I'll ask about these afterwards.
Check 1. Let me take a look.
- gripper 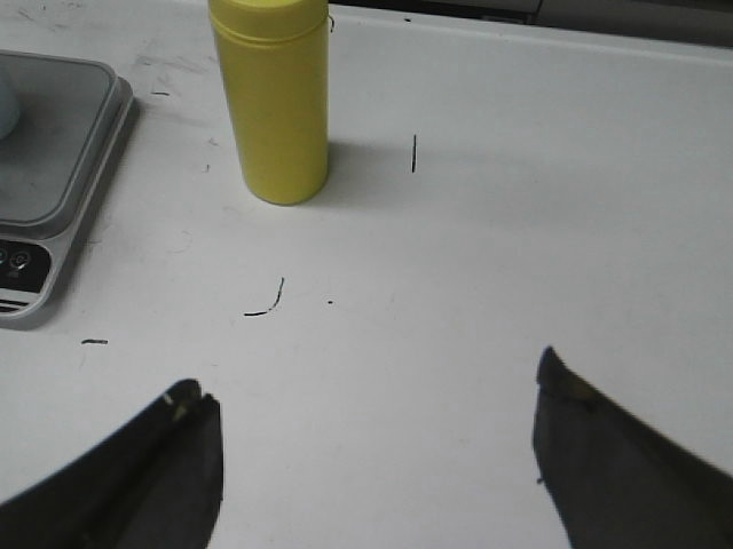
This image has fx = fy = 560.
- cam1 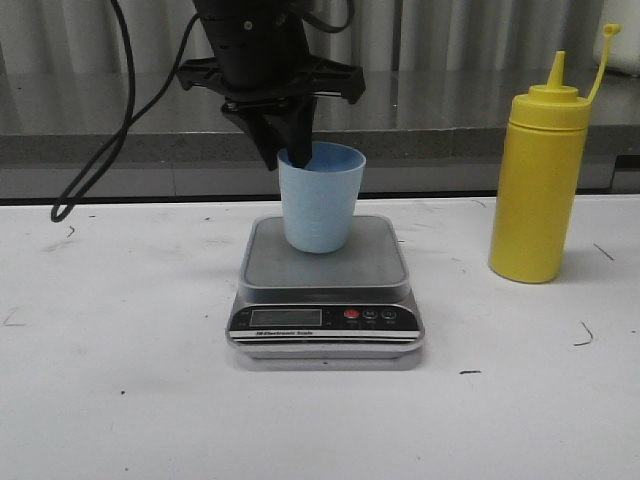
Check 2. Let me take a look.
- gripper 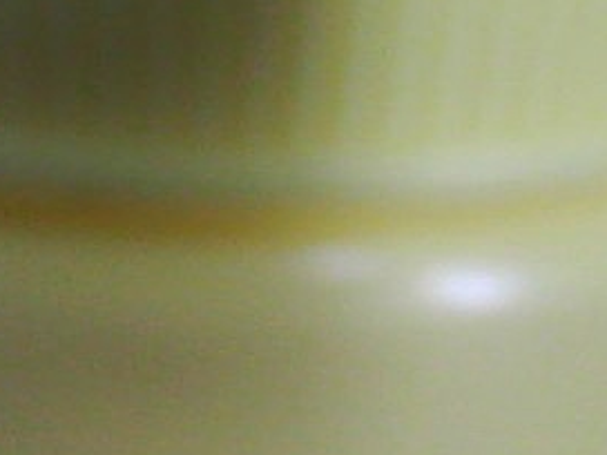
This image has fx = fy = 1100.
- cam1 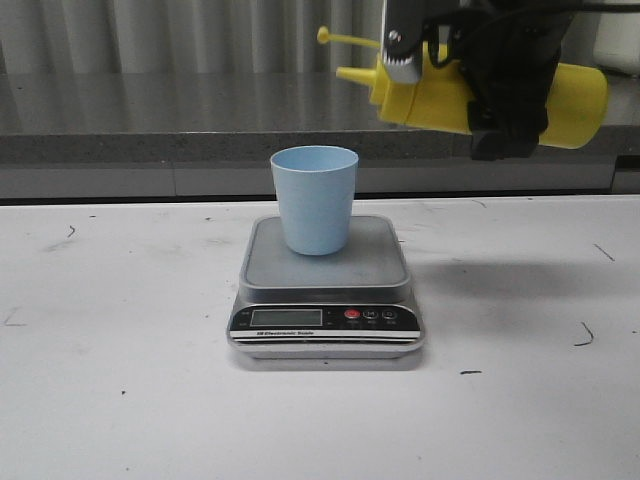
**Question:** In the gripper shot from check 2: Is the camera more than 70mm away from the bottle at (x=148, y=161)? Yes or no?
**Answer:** Yes.

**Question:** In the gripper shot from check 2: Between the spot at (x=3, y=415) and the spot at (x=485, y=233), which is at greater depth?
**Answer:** The farther one is the spot at (x=485, y=233).

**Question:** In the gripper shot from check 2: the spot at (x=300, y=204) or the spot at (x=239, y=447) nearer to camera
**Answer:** The spot at (x=239, y=447), it seems.

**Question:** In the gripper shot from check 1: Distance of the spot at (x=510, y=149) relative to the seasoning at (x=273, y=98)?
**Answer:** I get 217mm.

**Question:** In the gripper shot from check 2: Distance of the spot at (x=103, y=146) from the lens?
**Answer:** Maybe 130mm.

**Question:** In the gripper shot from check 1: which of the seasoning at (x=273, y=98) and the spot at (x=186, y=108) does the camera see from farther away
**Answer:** That would be the spot at (x=186, y=108).

